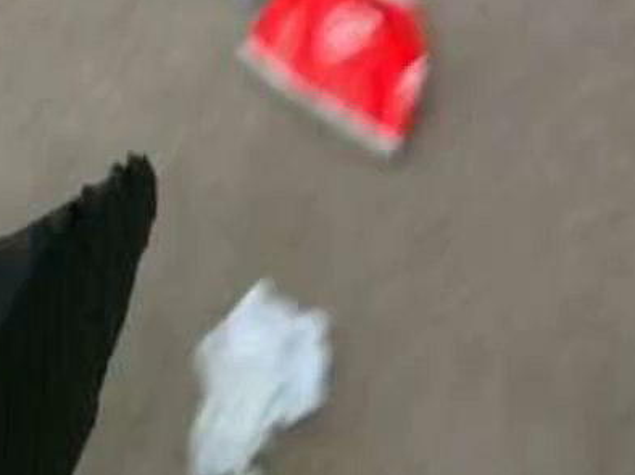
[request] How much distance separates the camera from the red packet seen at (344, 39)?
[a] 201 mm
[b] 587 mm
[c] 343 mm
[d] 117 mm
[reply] [b]
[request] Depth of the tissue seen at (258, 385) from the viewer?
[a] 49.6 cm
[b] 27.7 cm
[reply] [a]
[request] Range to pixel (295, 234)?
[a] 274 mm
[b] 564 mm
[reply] [b]
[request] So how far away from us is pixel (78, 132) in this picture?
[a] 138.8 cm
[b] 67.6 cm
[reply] [b]
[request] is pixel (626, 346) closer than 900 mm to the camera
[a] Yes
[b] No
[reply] [a]
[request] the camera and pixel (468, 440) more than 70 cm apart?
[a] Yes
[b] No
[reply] [b]
